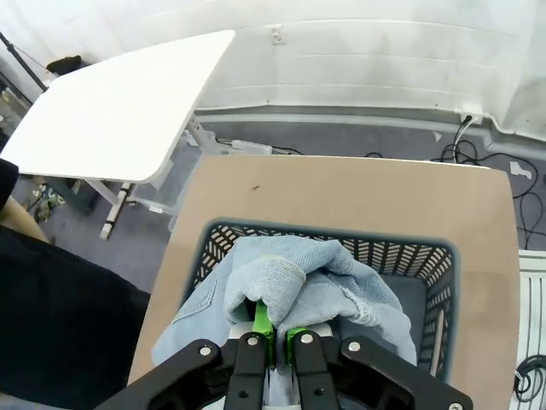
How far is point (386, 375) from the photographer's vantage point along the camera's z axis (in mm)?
84

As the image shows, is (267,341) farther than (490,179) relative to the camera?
No

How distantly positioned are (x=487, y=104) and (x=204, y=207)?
154.7 cm

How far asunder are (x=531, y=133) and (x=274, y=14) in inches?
57.54

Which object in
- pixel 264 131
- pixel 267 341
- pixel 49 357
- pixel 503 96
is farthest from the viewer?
pixel 264 131

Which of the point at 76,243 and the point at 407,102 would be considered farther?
the point at 76,243

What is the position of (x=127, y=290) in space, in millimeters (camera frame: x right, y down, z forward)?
(-343, 201, 660)

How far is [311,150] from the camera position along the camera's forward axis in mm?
1676

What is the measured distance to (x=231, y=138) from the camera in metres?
1.882

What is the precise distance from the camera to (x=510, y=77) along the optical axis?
3.489ft

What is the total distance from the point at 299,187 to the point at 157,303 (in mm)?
315

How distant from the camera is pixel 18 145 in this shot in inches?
40.71

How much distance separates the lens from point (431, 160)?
145.5 centimetres

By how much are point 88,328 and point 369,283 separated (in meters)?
0.556

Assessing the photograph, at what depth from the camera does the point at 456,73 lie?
1232 millimetres

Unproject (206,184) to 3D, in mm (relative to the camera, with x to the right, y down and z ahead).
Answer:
(-125, -42, 581)

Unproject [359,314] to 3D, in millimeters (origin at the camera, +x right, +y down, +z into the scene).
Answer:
(38, 48, 126)

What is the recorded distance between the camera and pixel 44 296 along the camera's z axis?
41.1cm

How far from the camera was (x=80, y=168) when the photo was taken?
757 millimetres

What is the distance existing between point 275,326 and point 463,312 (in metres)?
0.375

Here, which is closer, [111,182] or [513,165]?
[513,165]

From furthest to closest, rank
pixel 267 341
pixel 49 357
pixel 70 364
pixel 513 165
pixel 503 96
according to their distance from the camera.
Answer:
pixel 513 165 → pixel 503 96 → pixel 70 364 → pixel 49 357 → pixel 267 341

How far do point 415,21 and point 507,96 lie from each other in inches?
23.23
